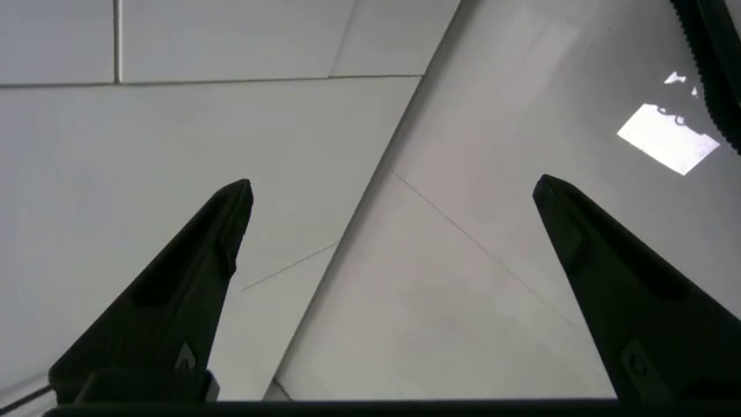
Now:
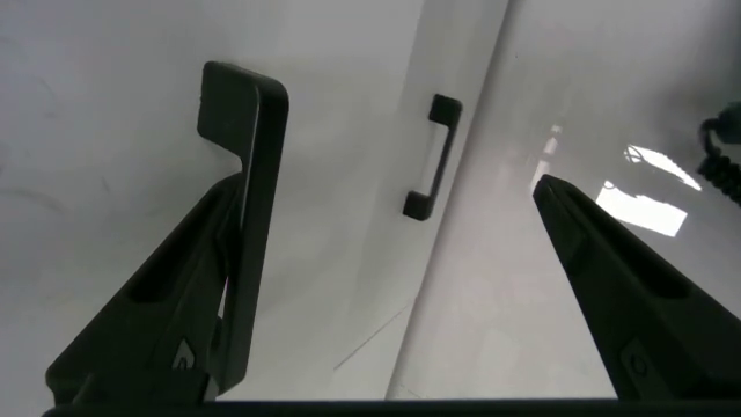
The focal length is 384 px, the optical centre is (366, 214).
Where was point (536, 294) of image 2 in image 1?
[530, 105]
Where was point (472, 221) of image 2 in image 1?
[499, 34]
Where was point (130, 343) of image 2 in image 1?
on the gripper
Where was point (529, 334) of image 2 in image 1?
[515, 138]
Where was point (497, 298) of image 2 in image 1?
[499, 105]
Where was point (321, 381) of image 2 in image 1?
[361, 68]
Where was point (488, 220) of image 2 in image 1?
[511, 35]
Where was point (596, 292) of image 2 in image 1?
on the gripper
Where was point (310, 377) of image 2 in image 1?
[357, 54]
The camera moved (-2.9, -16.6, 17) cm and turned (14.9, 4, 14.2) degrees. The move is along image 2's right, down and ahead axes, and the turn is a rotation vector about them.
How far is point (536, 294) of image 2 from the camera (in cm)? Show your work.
Match in image 1: (530, 105)
Lens distortion: small
Corrected for the turn = (530, 105) rotated by (-14.9, -4, -14.2) degrees = (475, 177)
Parallax in y = 177 - 294 = -117 px
Pixels from centre = 177 - 214 = -37 px
Depth = (focal length × move down - pixels from centre × move ahead) / parallax = (384 × (-16.6) - (-37) × 17) / (-117) = (-6374.4 - (-629)) / (-117) = -5745.4 / (-117) = 49.1 cm
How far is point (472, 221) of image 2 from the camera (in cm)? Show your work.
Match in image 1: (499, 34)
Lens distortion: small
Corrected for the turn = (499, 34) rotated by (-14.9, -4, -14.2) degrees = (428, 125)
Parallax in y = 125 - 221 = -96 px
Pixels from centre = 125 - 214 = -89 px
Depth = (focal length × move down - pixels from centre × move ahead) / parallax = (384 × (-16.6) - (-89) × 17) / (-96) = (-6374.4 - (-1513)) / (-96) = -4861.4 / (-96) = 50.6 cm
